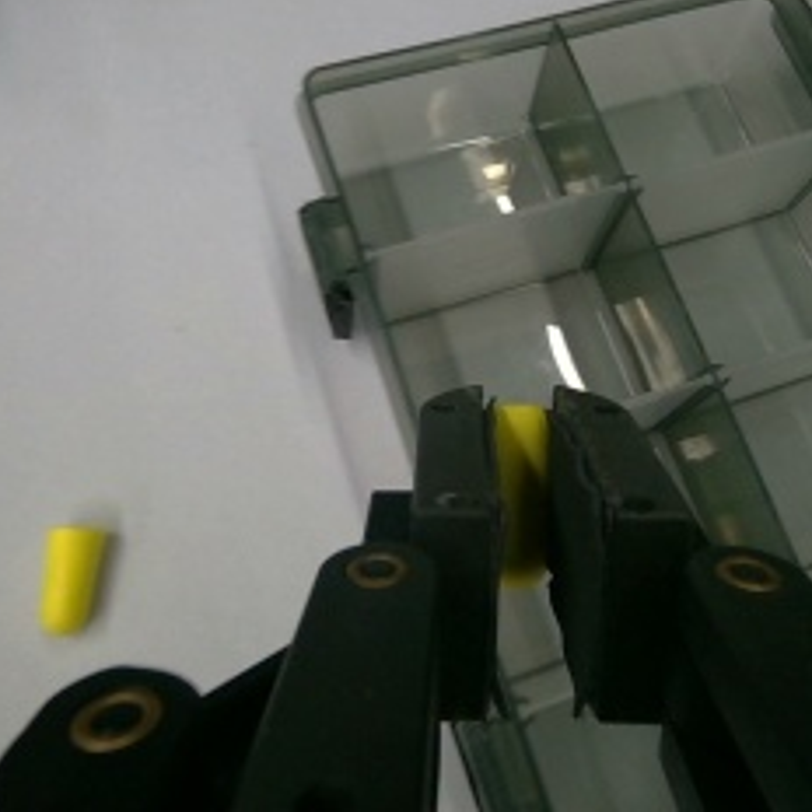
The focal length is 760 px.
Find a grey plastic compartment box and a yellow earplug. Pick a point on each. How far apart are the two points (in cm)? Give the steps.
Grey plastic compartment box: pixel (659, 183), depth ≈ 17.5 cm
Yellow earplug: pixel (78, 544), depth ≈ 17.3 cm
Gap across the image ≈ 15.7 cm
Depth gap = 17.5 − 17.3 = 0.2 cm
Straight-line distance = √(gap across the image² + depth gap²) = √(15.7² + 0.2²) = 15.7 cm
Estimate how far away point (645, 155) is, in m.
0.220
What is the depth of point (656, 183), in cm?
17.4
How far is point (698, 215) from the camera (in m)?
0.199
